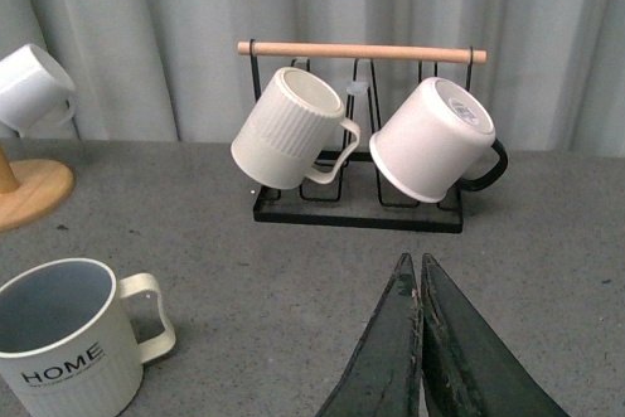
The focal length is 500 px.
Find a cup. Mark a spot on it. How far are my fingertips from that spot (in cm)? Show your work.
Where the fingertips would meet: at (401, 266), depth: about 10.0 cm
Cup: at (52, 330), depth: about 36.1 cm
Ahead = object depth - fingertip depth = 36.1 - 10.0 = 26.1 cm
Right of the fingertips: about -23.3 cm
Down from the fingertips: about 10.6 cm
Straight-line distance = sqrt(ahead^2 + right^2 + down^2) = sqrt(26.1^2 + (-23.3)^2 + 10.6^2) = 36.6 cm
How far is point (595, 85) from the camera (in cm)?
66.5
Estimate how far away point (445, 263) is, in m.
0.49
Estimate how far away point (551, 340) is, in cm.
41.5
